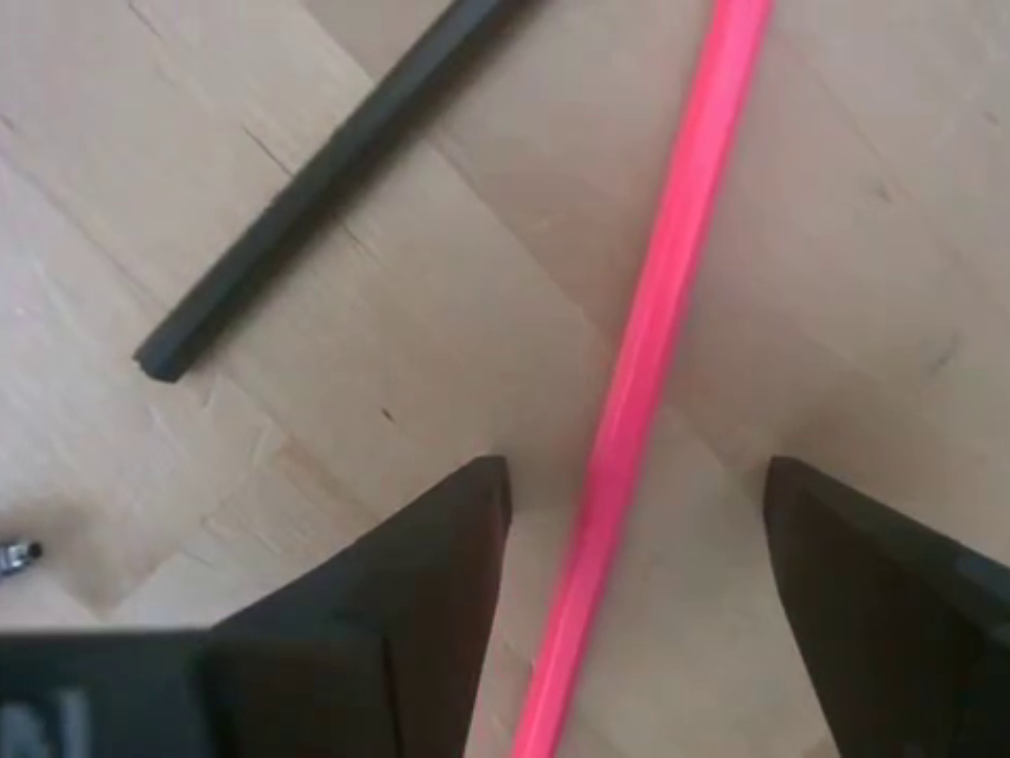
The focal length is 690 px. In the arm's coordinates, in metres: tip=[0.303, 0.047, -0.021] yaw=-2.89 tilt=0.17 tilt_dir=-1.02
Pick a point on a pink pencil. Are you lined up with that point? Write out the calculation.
Pink pencil: pixel (651, 348)
Spot straight below the gripper: (649, 493)
Offset right in the picture ≈ -0.001 m
Offset up in the picture ≈ 0.025 m
Picture right, in the arm's axes = (cos(yaw), sin(yaw)) = (cos(-2.89), sin(-2.89)) = (-0.969, -0.249)
Picture up, in the arm's axes = (-sin(yaw), cos(yaw)) = (0.249, -0.969)
Move = offset right × picture right + offset up × picture up = -0.001 × (-0.969, -0.249) + 0.025 × (0.249, -0.969) = (0.007, -0.024) m
Goal = tip + move = (0.303, 0.047) + (0.007, -0.024) = (0.310, 0.023) m
Distance to move = √(0.007² + (-0.024)²) = 0.025 m
Lined up (within 0.02 m)? 0.025 ≥ 0.02, so no
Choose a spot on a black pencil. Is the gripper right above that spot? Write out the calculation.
Black pencil: pixel (312, 177)
Spot straight below the gripper: (649, 493)
Offset right in the picture ≈ -0.046 m
Offset up in the picture ≈ 0.047 m
Picture right, in the arm's axes = (cos(yaw), sin(yaw)) = (cos(-2.89), sin(-2.89)) = (-0.969, -0.249)
Picture up, in the arm's axes = (-sin(yaw), cos(yaw)) = (0.249, -0.969)
Move = offset right × picture right + offset up × picture up = -0.046 × (-0.969, -0.249) + 0.047 × (0.249, -0.969) = (0.056, -0.034) m
Goal = tip + move = (0.303, 0.047) + (0.056, -0.034) = (0.359, 0.013) m
Distance to move = √(0.056² + (-0.034)²) = 0.066 m
Lined up (within 0.02 m)? 0.066 ≥ 0.02, so no
